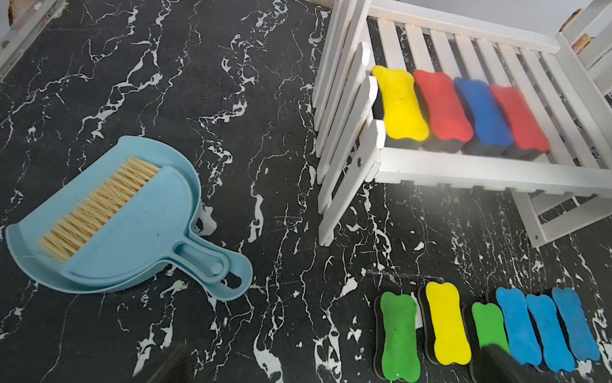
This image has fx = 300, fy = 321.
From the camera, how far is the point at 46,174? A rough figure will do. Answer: Approx. 316 mm.
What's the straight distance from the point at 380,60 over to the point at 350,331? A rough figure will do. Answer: Approx. 256 mm.
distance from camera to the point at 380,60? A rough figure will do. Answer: Approx. 304 mm.
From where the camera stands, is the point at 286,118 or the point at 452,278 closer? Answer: The point at 452,278.
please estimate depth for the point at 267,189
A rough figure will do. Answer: Approx. 345 mm.
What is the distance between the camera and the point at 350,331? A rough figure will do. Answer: Approx. 287 mm.
